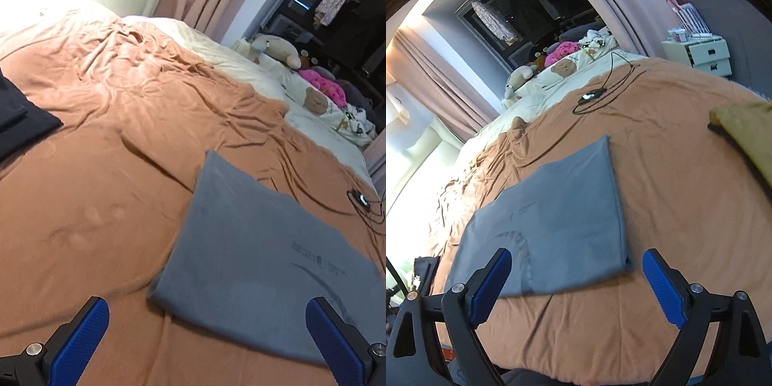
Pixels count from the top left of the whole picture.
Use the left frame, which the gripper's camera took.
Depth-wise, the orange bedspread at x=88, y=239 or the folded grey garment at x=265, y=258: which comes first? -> It's the orange bedspread.
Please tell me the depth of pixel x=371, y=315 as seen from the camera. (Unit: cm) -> That's 34.8cm.
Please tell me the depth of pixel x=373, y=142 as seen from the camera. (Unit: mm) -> The camera is 1340mm from pixel x=373, y=142.
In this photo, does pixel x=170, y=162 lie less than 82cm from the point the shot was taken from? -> yes
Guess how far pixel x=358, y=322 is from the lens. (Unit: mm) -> I'd estimate 319mm.
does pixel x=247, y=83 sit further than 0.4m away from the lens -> yes
